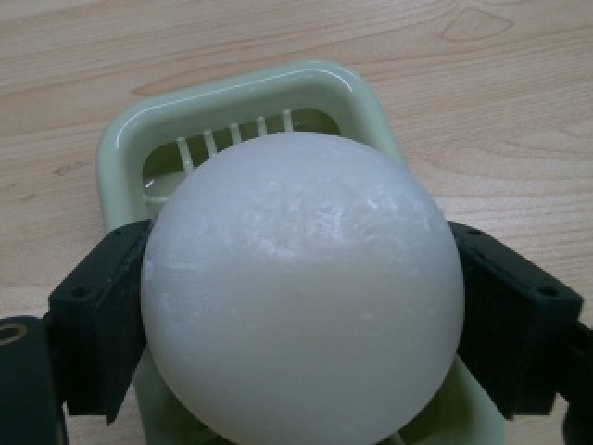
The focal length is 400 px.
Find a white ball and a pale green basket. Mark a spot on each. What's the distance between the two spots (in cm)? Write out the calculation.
White ball: pixel (302, 280), depth ≈ 6.8 cm
Pale green basket: pixel (302, 97), depth ≈ 12.5 cm
Difference across the image ≈ 5.0 cm
Depth difference = 12.5 − 6.8 = 5.7 cm
Distance = √(difference across the image² + depth difference²) = √(5.0² + 5.7²) = 7.6 cm
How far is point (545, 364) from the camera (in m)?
0.068
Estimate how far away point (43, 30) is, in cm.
16.4
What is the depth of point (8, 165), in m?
0.147
